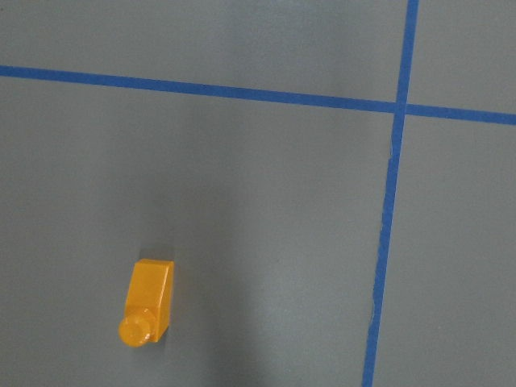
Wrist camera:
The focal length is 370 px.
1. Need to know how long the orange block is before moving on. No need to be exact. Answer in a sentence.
I'd guess 0.07 metres.
